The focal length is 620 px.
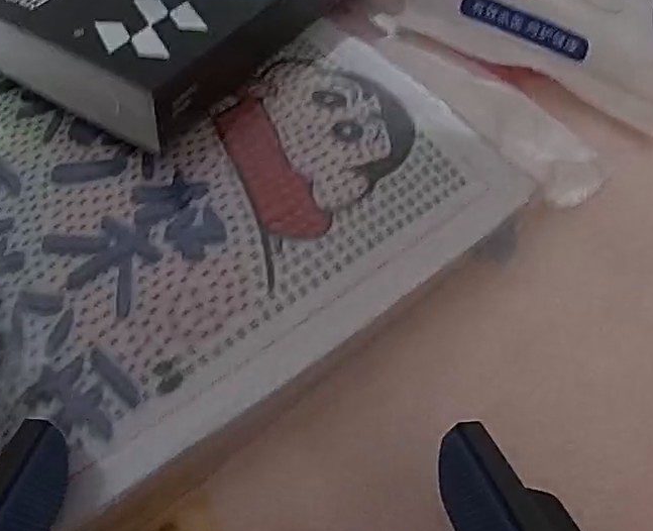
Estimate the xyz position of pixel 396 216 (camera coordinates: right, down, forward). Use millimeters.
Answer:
(17, -12, 150)

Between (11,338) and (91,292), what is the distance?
2.1 centimetres

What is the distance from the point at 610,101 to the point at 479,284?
8.7 centimetres

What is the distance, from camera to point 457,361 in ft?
0.46

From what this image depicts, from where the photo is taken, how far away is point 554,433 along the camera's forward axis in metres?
0.13

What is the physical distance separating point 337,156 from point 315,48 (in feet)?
0.14

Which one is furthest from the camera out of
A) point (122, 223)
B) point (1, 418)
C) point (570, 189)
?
point (570, 189)

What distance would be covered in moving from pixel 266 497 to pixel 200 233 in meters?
0.06

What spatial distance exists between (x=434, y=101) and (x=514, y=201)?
0.125 ft

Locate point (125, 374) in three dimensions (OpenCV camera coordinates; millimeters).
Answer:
(-41, 23, 123)

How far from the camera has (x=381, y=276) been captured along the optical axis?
0.465 ft

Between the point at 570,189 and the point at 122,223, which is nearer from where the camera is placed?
the point at 122,223

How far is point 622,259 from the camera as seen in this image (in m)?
0.15

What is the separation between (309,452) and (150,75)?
92mm

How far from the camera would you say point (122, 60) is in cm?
13.8

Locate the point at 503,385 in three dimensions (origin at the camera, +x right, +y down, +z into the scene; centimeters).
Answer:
(4.0, 2.7, 13.6)

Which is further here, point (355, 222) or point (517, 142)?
point (517, 142)

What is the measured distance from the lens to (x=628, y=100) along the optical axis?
18.3 cm

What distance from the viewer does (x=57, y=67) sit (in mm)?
144

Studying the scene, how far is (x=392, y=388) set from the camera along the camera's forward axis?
5.31 inches

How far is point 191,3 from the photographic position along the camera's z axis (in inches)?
6.07

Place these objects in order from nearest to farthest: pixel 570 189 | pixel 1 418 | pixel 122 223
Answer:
pixel 1 418 < pixel 122 223 < pixel 570 189

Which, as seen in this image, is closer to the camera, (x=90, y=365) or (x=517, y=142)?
(x=90, y=365)
